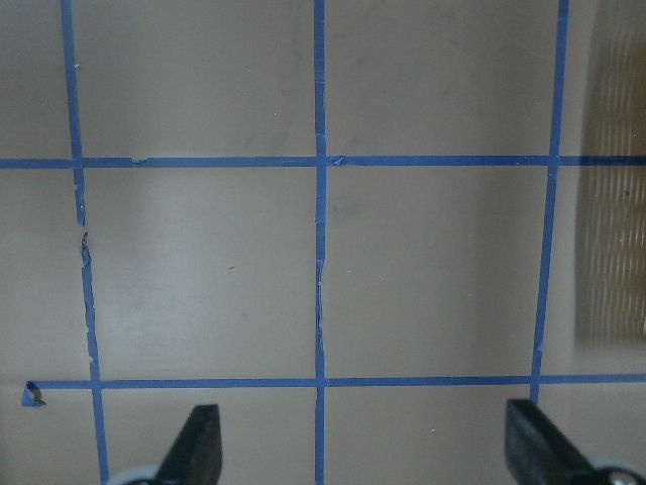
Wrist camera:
Q1. Say the depth of the spot at (317, 137). Use a full sentence.
A1. The spot at (317, 137) sits 47.1 centimeters from the camera.

Q2. Depth of the spot at (504, 351) from the viewer? Use a full sentence.
A2. The spot at (504, 351) has a depth from the camera of 51.4 centimeters.

Q3. Estimate the camera's range to the spot at (346, 156). Use a full sentence.
A3. The estimated depth of the spot at (346, 156) from the camera is 47.4 centimeters.

